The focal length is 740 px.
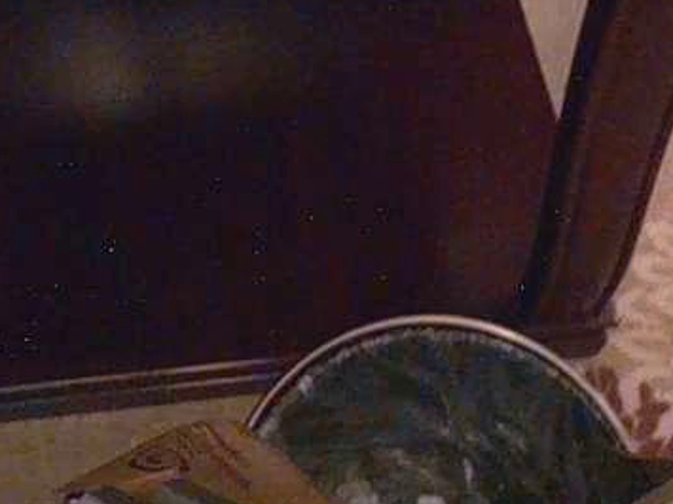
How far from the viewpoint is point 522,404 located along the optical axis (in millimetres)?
452

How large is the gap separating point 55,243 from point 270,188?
195 mm

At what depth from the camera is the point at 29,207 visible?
684 millimetres

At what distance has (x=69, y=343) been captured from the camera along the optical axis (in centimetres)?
62.5

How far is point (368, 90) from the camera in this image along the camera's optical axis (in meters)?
0.739

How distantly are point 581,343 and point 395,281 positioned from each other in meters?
0.173

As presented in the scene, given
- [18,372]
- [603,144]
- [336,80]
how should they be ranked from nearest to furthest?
[603,144] → [18,372] → [336,80]

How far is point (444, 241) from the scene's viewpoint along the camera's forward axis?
2.193ft

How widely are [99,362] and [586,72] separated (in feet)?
1.430

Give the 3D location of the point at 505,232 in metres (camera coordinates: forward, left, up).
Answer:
(0.672, -0.155, 0.018)

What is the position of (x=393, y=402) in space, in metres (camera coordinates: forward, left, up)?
(0.483, -0.038, -0.099)

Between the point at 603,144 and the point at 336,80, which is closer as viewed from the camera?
the point at 603,144

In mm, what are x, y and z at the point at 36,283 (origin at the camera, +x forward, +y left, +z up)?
(651, 257, -28)

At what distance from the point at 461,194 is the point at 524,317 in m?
0.138

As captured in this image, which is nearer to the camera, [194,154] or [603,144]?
[603,144]

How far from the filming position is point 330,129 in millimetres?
720

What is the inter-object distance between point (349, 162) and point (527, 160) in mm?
171

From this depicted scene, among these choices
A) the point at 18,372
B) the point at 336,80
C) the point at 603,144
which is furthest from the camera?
the point at 336,80

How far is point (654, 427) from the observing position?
2.107ft

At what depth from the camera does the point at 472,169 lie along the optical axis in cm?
70.1

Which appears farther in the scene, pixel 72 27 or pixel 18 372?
pixel 72 27

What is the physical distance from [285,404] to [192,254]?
0.906 ft

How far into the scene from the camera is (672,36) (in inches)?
16.14
